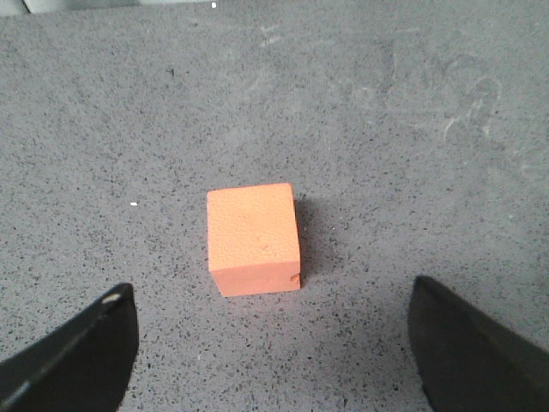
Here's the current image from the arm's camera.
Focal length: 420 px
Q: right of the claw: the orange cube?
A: no
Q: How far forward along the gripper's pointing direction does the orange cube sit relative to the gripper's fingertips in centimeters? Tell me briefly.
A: That'd be 16.0 cm.
